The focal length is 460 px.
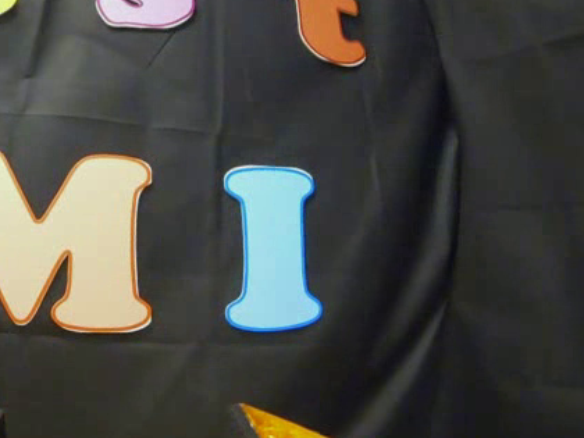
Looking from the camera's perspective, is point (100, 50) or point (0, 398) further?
point (100, 50)

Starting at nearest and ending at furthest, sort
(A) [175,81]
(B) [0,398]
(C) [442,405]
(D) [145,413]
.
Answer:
(B) [0,398]
(D) [145,413]
(A) [175,81]
(C) [442,405]

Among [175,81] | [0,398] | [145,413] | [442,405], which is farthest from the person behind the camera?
[442,405]

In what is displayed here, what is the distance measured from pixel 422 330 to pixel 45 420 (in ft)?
2.513

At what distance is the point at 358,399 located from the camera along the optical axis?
2.693 ft

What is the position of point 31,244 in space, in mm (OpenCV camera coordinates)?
(-370, 43, 555)

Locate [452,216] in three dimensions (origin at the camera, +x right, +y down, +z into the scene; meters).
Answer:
(0.386, -0.006, 0.999)

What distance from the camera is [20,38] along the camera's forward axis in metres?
0.595

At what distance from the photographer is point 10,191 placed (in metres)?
0.551

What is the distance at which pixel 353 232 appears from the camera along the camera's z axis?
83.3 cm

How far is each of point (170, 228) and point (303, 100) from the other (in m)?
0.391

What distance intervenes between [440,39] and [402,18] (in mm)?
127

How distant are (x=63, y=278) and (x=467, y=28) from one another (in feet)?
3.779

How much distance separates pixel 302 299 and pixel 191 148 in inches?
13.62

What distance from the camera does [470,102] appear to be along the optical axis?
101.6 cm

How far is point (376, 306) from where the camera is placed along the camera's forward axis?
0.840 meters

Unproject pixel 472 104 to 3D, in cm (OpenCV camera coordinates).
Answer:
(47.3, -30.0, 101.3)

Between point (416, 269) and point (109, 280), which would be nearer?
point (109, 280)

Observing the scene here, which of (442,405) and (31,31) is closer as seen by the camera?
(31,31)

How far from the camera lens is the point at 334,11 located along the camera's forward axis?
3.091 feet

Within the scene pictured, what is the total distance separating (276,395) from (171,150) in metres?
0.502

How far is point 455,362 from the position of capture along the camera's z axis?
0.922m

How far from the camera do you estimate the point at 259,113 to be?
0.792 metres
